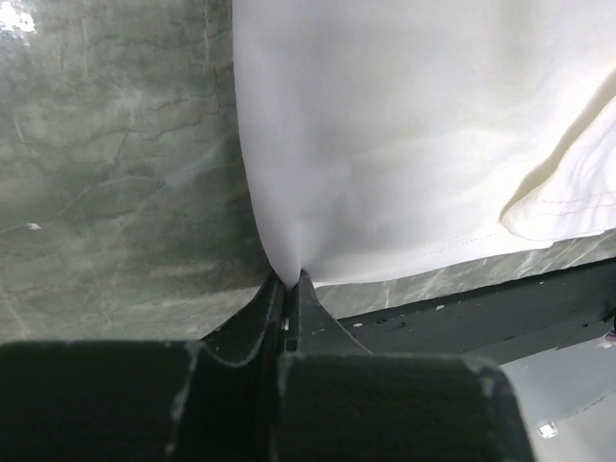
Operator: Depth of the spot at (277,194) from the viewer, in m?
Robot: 0.120 m
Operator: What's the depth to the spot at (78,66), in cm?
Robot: 8.1 cm
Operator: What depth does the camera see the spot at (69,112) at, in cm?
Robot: 8.6 cm
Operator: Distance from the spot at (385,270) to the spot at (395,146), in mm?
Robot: 63 mm
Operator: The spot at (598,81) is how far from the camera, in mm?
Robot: 130 mm
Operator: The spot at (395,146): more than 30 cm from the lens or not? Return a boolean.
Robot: false
